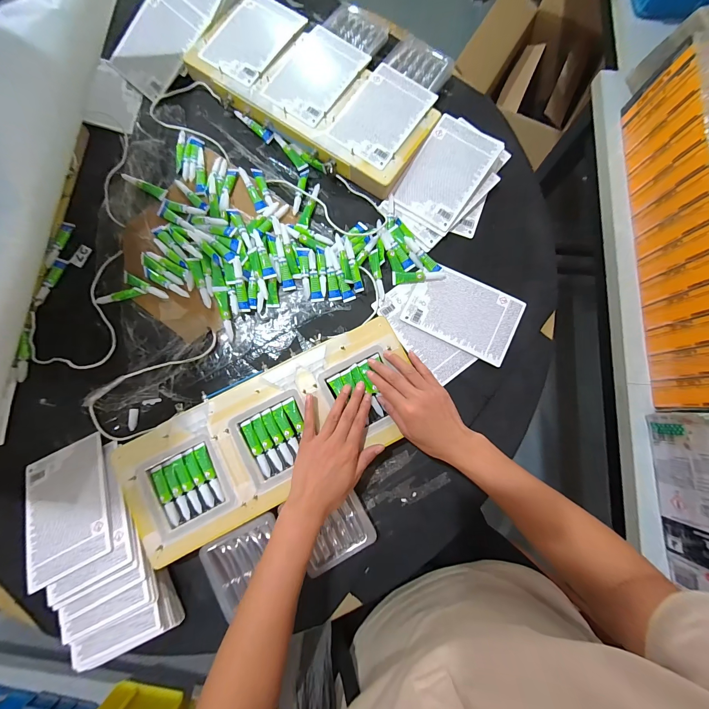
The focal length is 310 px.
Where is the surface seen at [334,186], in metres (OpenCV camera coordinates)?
(-0.034, -0.289, 0.524)

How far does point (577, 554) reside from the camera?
31.3 centimetres

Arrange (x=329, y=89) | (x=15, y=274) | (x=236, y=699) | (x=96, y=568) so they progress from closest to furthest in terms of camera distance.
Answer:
(x=236, y=699) < (x=15, y=274) < (x=96, y=568) < (x=329, y=89)

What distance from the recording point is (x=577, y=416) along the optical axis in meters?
1.186

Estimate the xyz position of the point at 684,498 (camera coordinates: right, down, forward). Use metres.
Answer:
(0.433, 0.189, 0.400)

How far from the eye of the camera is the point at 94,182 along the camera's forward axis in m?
0.519

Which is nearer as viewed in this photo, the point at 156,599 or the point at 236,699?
the point at 236,699

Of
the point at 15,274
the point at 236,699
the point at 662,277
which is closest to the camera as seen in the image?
the point at 236,699

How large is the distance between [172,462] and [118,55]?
70.8 cm

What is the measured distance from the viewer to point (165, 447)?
417 mm

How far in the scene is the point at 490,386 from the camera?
46.8 cm

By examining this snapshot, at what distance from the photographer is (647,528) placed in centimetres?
44.9

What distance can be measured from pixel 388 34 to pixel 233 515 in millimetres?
835

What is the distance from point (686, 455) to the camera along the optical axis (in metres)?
0.399

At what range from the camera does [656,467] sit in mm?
437

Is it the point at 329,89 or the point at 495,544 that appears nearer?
the point at 495,544

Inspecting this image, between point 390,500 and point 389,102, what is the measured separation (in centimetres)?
62.4

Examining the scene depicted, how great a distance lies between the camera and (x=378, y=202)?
516mm

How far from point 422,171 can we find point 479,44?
0.928m

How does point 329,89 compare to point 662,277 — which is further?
point 329,89

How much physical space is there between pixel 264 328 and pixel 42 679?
0.857 meters

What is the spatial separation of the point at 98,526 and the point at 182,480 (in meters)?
0.116

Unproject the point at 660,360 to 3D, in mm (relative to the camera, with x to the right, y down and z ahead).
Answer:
(447, 9, 445)
